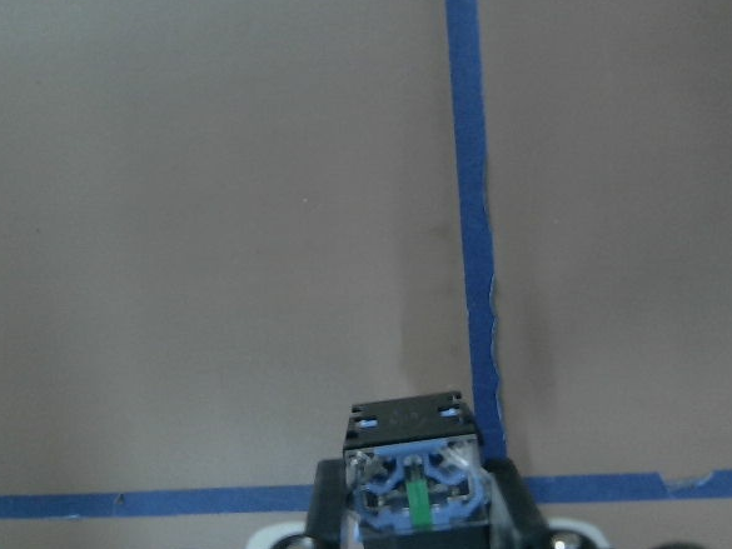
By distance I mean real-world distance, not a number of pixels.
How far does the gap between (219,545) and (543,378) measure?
0.13m

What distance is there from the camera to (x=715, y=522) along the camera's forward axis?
7.31 inches

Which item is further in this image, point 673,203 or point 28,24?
point 28,24

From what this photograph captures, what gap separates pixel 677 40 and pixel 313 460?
179 millimetres

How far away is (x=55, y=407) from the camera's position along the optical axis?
0.713 ft

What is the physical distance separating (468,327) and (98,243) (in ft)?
0.44

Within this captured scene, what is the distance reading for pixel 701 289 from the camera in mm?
180

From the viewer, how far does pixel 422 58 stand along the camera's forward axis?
0.609ft

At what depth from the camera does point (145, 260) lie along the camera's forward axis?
0.677ft

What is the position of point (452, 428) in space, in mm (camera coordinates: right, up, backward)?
(20, -36, -135)

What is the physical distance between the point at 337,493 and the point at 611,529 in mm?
109

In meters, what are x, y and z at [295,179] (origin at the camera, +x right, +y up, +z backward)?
(-0.023, 0.032, -0.195)

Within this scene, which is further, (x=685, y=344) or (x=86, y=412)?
(x=86, y=412)

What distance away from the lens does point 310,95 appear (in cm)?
19.2

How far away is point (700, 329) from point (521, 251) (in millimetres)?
60

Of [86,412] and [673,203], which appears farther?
[86,412]

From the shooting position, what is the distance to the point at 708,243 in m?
0.18

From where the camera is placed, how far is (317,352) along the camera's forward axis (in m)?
0.20

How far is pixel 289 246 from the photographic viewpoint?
19.8 cm

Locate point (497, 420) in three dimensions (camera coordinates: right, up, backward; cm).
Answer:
(4.4, -4.9, -19.3)

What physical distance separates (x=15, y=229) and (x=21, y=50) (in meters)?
0.06
